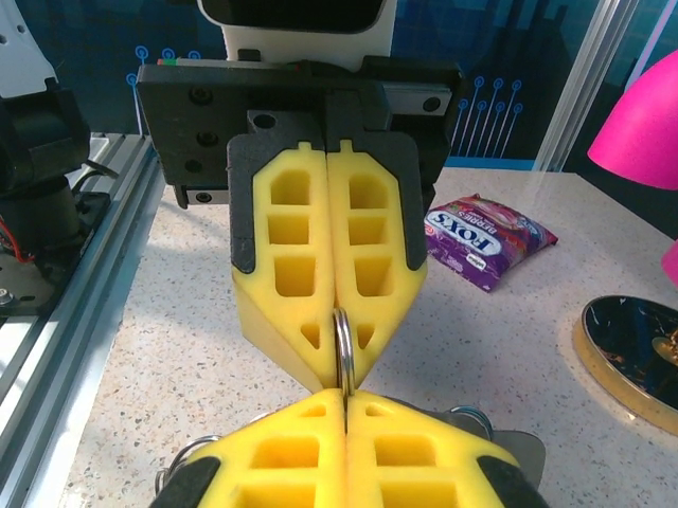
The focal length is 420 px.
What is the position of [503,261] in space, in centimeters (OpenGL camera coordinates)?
(17.8, -0.4, -45.0)

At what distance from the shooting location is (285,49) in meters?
0.126

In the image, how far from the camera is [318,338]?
0.102 m

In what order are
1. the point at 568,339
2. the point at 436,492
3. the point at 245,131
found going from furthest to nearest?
the point at 568,339 > the point at 245,131 > the point at 436,492

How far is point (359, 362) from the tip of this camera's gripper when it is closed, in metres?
0.012

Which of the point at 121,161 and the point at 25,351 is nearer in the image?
the point at 25,351

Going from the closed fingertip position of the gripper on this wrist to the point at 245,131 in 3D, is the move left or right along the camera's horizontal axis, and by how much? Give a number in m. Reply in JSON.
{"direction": "left", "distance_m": 0.031}

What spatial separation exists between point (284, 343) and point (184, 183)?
78 mm

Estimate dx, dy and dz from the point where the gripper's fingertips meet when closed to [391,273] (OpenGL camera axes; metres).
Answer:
(0.012, 0.031, -0.015)

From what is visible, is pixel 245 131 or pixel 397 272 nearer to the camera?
pixel 397 272

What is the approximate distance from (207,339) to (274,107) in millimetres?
257

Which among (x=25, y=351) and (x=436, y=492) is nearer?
(x=436, y=492)

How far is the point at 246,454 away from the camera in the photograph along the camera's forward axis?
0.065 m

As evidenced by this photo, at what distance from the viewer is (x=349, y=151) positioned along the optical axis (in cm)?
11.4

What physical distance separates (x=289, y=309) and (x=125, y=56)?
666mm

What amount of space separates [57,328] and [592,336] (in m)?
0.454

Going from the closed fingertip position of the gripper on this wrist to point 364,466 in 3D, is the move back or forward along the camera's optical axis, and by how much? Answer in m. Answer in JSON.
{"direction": "back", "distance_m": 0.032}

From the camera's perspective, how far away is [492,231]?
0.482m

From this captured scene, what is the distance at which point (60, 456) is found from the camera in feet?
0.834

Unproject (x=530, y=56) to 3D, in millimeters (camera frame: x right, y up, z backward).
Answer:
(324, 345, -702)

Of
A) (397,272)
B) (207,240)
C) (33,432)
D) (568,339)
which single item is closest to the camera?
(397,272)

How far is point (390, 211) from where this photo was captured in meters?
0.111

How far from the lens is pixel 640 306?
0.411 metres

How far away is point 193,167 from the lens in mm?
141

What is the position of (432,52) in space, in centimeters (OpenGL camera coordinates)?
(15.0, 33.5, -67.0)

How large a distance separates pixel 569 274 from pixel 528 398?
216mm

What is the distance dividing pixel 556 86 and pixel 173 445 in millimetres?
814
